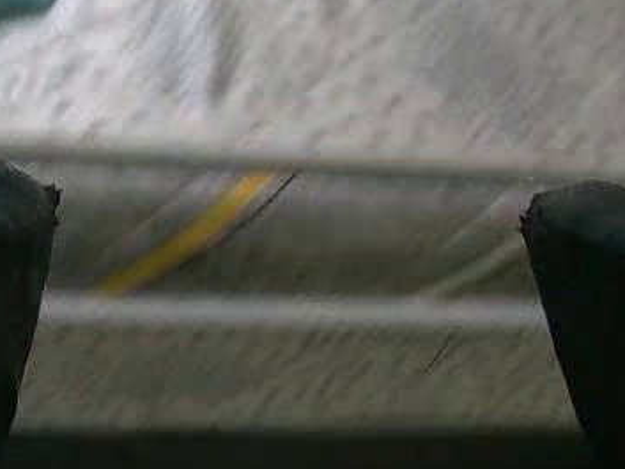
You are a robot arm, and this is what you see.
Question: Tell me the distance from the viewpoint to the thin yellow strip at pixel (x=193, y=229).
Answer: 29.2 cm

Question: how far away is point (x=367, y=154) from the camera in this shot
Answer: 32.7 cm

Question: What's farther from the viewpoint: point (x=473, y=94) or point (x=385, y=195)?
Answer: Point (x=473, y=94)

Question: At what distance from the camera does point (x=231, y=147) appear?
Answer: 30.7 cm

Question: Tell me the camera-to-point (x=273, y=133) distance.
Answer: 32.0 cm

